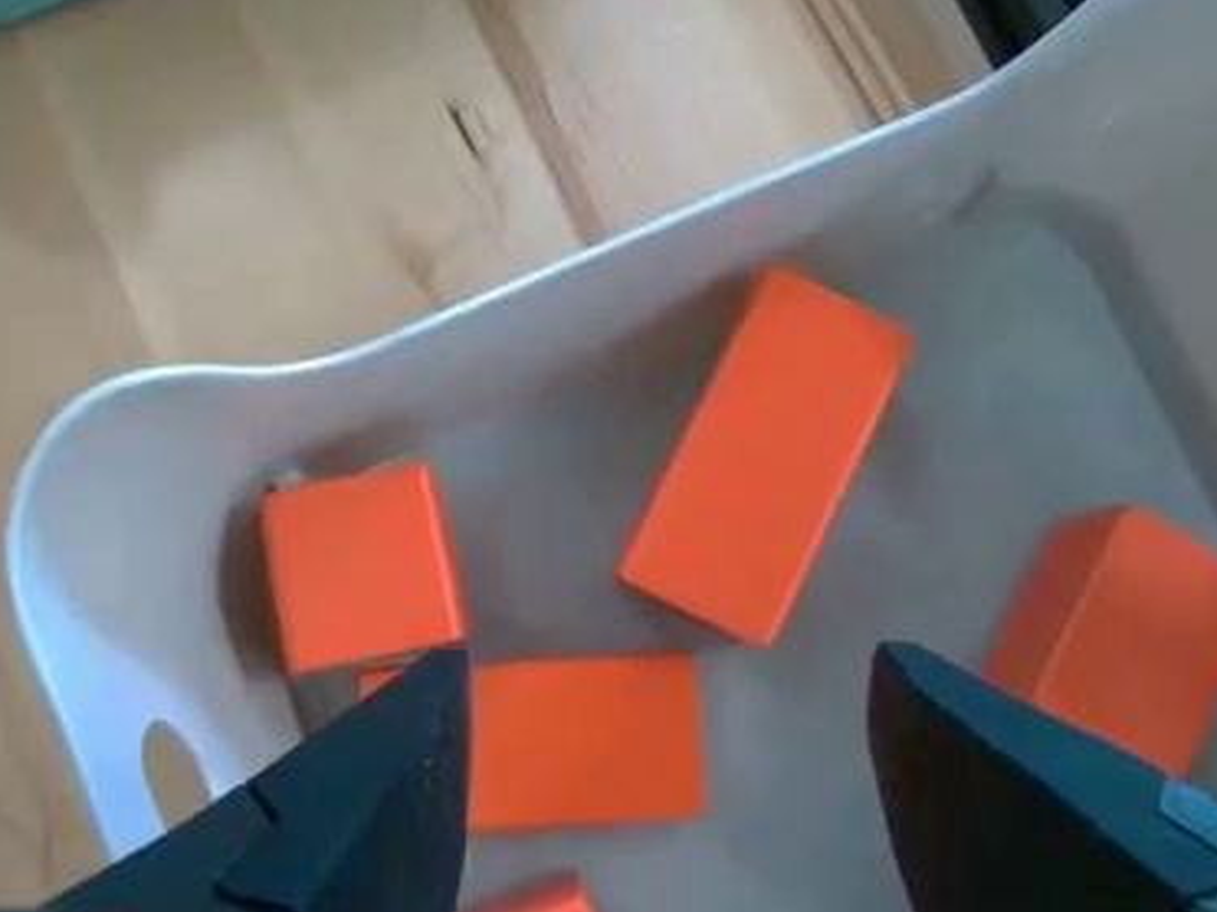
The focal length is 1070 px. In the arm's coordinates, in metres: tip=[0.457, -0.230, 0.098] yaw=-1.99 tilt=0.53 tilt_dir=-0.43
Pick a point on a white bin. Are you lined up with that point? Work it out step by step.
White bin: pixel (1156, 211)
Going straight down, the gripper lands at: (637, 689)
Offset right in the picture ≈ 0.094 m
Offset up in the picture ≈ 0.087 m
Picture right, in the arm's axes = (cos(yaw), sin(yaw)) = (cos(-1.99), sin(-1.99)) = (-0.407, -0.913)
Picture up, in the arm's axes = (-sin(yaw), cos(yaw)) = (0.913, -0.407)
Move = offset right × picture right + offset up × picture up = 0.094 × (-0.407, -0.913) + 0.087 × (0.913, -0.407) = (0.041, -0.121) m
Target = tip + move = (0.457, -0.230) + (0.041, -0.121) = (0.498, -0.351) m
Distance to move = √(0.041² + (-0.121)²) = 0.128 m
Lined up (within 0.02 m)? 0.128 ≥ 0.02, so no
